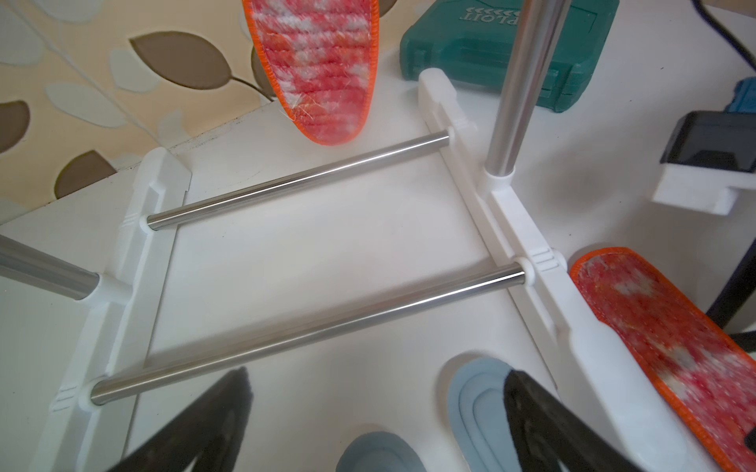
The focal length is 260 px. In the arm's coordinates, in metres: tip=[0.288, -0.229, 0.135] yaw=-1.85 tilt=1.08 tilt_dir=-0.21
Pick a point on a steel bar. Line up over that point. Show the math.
Steel bar: at (122, 386)
Where the gripper would land: (399, 408)
Gap right in the picture ≈ -0.209 m
Gap up in the picture ≈ 0.013 m
Picture right, in the arm's axes = (cos(yaw), sin(yaw)) = (cos(-1.85), sin(-1.85)) = (-0.276, -0.961)
Picture up, in the arm's axes = (-sin(yaw), cos(yaw)) = (0.961, -0.276)
Move = gap right × picture right + gap up × picture up = -0.209 × (-0.276, -0.961) + 0.013 × (0.961, -0.276) = (0.070, 0.197) m
Target = tip + move = (0.288, -0.229) + (0.070, 0.197) = (0.358, -0.032) m
Length of the move = √(0.070² + 0.197²) = 0.209 m
Lined up already (within 0.02 m)? 0.209 ≥ 0.02, so no
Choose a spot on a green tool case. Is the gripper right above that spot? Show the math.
Green tool case: at (460, 38)
Where the gripper would land: (399, 408)
Gap right in the picture ≈ 0.104 m
Gap up in the picture ≈ 0.389 m
Picture right, in the arm's axes = (cos(yaw), sin(yaw)) = (cos(-1.85), sin(-1.85)) = (-0.276, -0.961)
Picture up, in the arm's axes = (-sin(yaw), cos(yaw)) = (0.961, -0.276)
Move = gap right × picture right + gap up × picture up = 0.104 × (-0.276, -0.961) + 0.389 × (0.961, -0.276) = (0.345, -0.207) m
Target = tip + move = (0.288, -0.229) + (0.345, -0.207) = (0.633, -0.436) m
Length of the move = √(0.345² + (-0.207)²) = 0.402 m
Lined up (within 0.02 m)? 0.402 ≥ 0.02, so no
